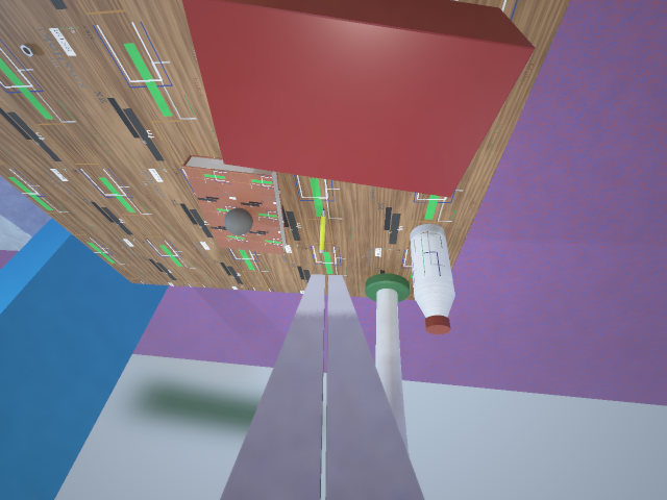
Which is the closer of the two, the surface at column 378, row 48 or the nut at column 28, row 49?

The surface at column 378, row 48

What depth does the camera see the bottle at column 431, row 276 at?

About 37.6 centimeters

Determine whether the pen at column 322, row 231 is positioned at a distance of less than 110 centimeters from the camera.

Yes

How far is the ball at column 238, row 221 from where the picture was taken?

About 39.2 centimeters

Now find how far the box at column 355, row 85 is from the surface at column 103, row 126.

About 34.9 centimeters

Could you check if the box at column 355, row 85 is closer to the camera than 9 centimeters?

No

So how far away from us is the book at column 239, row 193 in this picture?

About 39.3 centimeters

